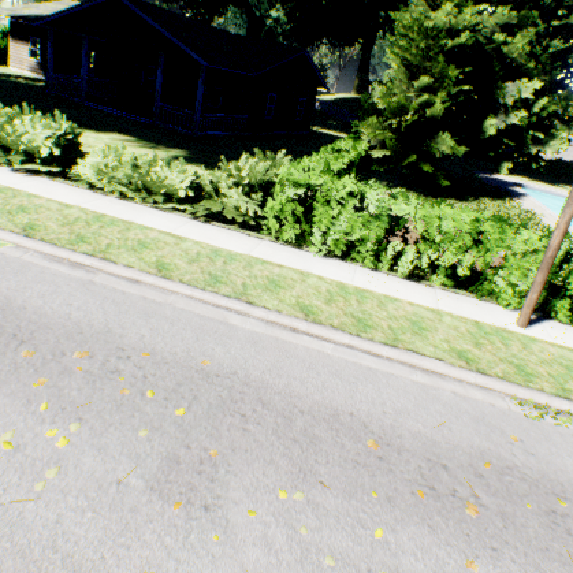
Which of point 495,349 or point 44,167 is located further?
point 44,167

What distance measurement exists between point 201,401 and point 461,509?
2981 mm

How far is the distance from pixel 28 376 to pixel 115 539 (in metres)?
2.27

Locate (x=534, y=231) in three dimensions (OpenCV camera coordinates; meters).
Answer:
(10.16, -2.27, 17.12)

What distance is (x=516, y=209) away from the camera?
2118cm

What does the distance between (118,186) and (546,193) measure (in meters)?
33.8

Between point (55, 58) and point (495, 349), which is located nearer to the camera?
point (495, 349)

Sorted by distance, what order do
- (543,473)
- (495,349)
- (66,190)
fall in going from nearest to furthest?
(543,473), (495,349), (66,190)

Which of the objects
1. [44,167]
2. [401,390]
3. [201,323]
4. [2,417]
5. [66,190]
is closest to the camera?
[2,417]

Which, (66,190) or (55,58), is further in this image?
(55,58)

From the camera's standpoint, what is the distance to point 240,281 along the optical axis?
8.02 m

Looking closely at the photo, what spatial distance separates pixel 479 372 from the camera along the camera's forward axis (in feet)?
22.2

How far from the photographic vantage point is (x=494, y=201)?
2167 cm

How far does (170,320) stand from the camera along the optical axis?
670 centimetres

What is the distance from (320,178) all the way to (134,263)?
4302 millimetres

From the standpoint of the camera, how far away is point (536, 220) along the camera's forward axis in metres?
19.6

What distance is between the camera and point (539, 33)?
32281 mm

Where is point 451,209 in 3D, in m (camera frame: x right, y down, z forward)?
(3.72, -1.74, 9.43)

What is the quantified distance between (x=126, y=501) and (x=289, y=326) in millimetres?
3539

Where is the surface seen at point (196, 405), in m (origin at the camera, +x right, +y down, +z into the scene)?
(-1.00, 1.31, 5.25)

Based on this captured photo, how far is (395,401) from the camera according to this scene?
597cm

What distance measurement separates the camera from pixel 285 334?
6.94 m

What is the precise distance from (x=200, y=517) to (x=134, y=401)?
158 centimetres
